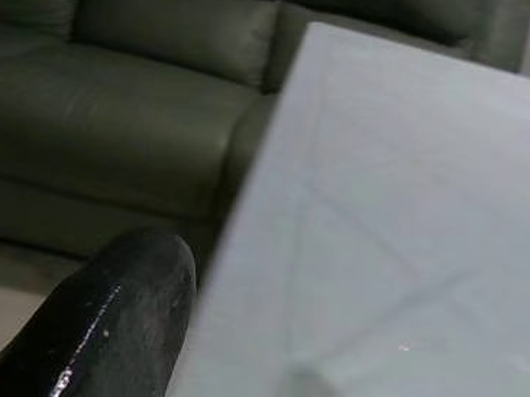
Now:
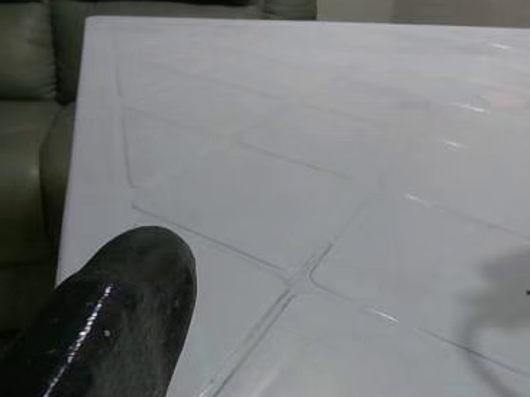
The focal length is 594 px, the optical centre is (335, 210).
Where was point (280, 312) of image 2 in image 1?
[409, 310]
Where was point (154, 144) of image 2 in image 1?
[339, 140]
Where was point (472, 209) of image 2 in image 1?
out of view
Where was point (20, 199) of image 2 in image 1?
[206, 163]
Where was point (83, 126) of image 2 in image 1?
[285, 109]
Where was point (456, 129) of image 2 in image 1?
out of view
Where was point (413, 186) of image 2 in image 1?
out of view
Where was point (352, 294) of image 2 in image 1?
[479, 319]
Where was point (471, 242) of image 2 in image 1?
out of view
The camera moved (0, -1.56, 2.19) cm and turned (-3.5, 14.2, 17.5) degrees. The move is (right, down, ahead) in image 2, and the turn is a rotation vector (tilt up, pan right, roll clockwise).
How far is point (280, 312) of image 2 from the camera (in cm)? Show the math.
Same point in image 1: (409, 310)
Lens distortion: small
With the camera's turn undone = (409, 310) rotated by (3.5, -14.2, -17.5) degrees = (284, 269)
Shift in y = 269 - 312 = -43 px
Pixels from centre = 269 - 210 = 59 px
Depth = (focal length * move down - pixels from centre * move ahead) / shift = (594 * (-1.56) - 59 * 2.19) / (-43) = (-926.64 - 129.21) / (-43) = -1055.85 / (-43) = 24.6 cm
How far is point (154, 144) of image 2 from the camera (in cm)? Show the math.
Same point in image 1: (339, 140)
Lens distortion: small
With the camera's turn undone = (339, 140) rotated by (3.5, -14.2, -17.5) degrees = (162, 125)
Shift in y = 125 - 144 = -19 px
Pixels from centre = 125 - 210 = -85 px
Depth = (focal length * move down - pixels from centre * move ahead) / shift = (594 * (-1.56) - (-85) * 2.19) / (-19) = (-926.64 - (-186.15)) / (-19) = -740.49 / (-19) = 39.0 cm
